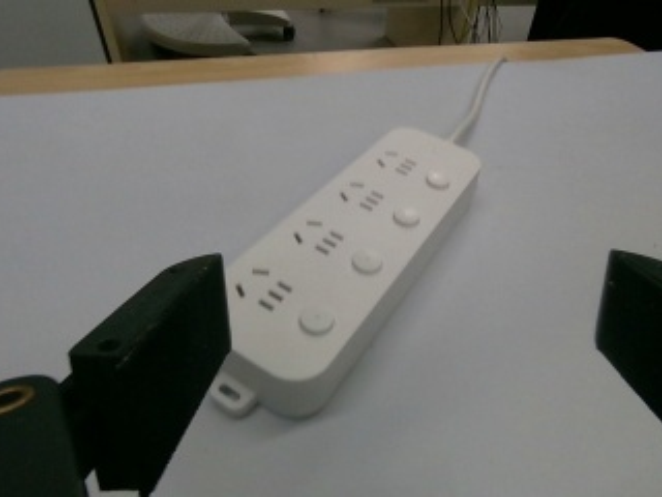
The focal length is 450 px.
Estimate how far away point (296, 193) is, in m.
0.30
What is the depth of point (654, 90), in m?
0.48
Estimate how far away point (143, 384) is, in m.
0.07
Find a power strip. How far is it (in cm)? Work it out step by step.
Location: (319, 282)
Edge pixels: (273, 228), (389, 311)
Size in the image = sqrt((389 - 273)^2 + (311 - 228)^2) = 143 px
Physical size: about 7.2 cm
Distance = focal length * physical size / size in the image = 450 * 7.2 / 143 = 22.7 cm
